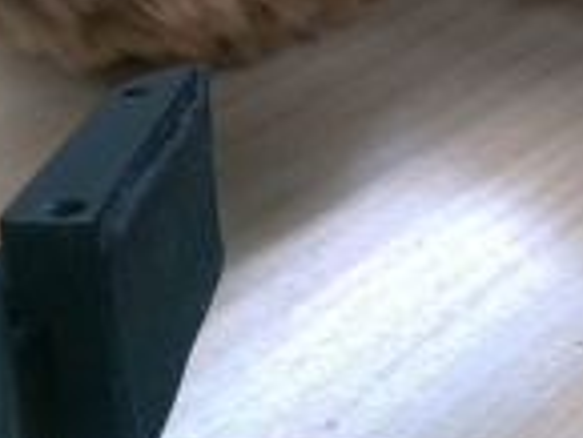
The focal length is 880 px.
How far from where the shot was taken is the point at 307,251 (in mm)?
191

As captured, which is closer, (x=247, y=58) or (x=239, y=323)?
(x=239, y=323)

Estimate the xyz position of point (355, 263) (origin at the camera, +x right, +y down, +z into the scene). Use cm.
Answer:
(1.4, 0.9, 19.0)

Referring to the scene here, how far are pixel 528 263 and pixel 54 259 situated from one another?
0.13m

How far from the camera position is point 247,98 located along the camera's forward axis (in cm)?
21.2

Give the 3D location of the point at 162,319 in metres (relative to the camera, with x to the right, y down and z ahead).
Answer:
(-0.013, 0.010, 0.092)

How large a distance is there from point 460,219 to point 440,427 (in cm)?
4.9

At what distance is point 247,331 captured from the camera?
0.18 m

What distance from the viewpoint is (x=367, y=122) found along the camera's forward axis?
0.689 ft

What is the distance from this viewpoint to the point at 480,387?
175 millimetres

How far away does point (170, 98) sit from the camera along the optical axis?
100 mm

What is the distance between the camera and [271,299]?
0.605 feet

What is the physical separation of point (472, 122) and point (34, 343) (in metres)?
0.15

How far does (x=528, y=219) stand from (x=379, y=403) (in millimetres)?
57

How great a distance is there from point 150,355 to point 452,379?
10.1 cm

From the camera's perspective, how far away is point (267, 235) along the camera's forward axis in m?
0.19

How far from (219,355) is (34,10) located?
79mm

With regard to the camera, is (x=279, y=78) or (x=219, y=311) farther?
(x=279, y=78)

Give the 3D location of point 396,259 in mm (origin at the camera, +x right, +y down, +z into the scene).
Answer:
(23, 9, 190)

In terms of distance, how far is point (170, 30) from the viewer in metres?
0.18
